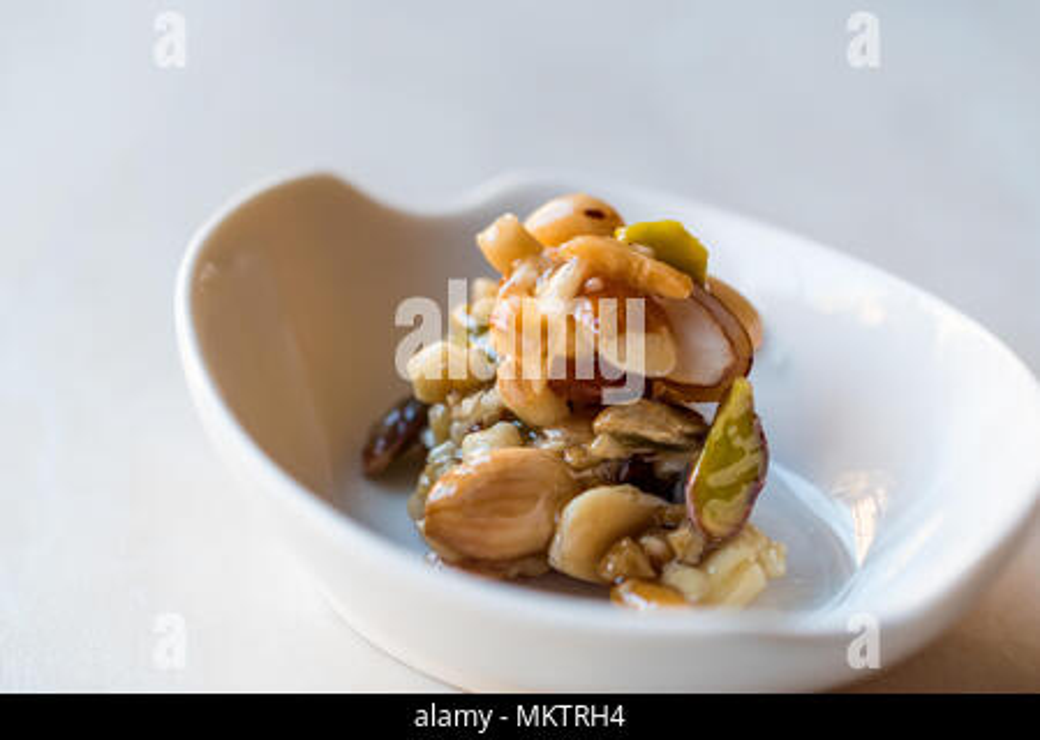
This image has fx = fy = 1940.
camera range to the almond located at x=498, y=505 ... 26.2 cm
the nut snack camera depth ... 27.6 cm
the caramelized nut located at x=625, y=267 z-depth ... 26.5 cm
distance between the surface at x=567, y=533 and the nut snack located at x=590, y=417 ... 2.1 cm
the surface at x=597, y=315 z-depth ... 26.4 cm
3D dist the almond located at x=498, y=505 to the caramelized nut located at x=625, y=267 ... 3.7 cm
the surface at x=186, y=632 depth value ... 27.4 cm
